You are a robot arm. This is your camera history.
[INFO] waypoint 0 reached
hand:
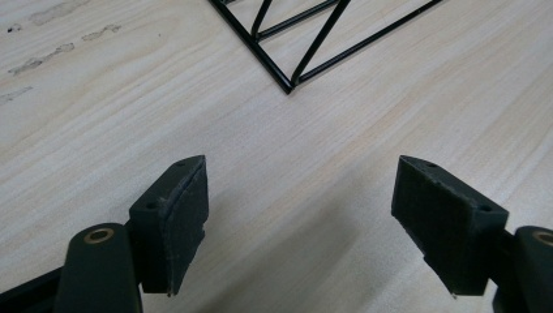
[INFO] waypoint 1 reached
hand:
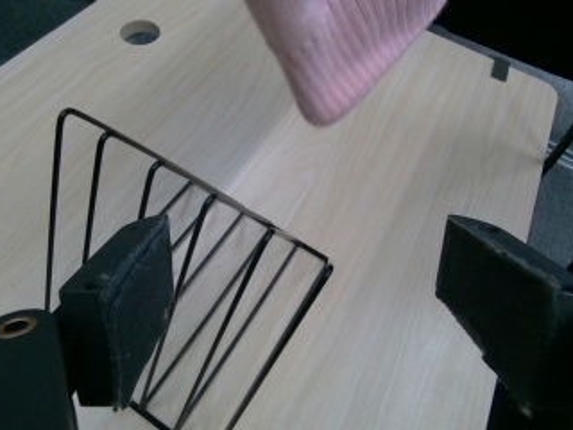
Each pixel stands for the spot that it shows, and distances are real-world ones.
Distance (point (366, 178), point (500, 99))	25 cm
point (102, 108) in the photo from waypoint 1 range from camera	42 cm
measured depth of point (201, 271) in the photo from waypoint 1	35 cm
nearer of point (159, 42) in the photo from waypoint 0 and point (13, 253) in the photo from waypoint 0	point (13, 253) in the photo from waypoint 0
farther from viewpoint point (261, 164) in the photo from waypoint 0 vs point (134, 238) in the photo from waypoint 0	point (261, 164) in the photo from waypoint 0
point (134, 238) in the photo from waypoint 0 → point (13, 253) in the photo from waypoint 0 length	8 cm
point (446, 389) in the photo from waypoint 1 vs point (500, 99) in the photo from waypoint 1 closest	point (446, 389) in the photo from waypoint 1
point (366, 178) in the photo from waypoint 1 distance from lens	43 cm
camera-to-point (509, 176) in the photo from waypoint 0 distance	14 cm
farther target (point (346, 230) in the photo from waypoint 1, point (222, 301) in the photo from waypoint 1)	point (346, 230) in the photo from waypoint 1
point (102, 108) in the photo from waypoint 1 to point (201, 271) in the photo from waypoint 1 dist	22 cm
